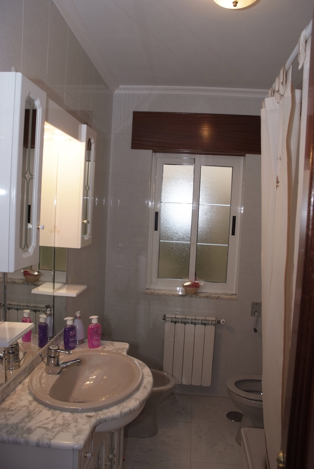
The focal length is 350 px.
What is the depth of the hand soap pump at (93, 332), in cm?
181.8
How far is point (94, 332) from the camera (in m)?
1.79
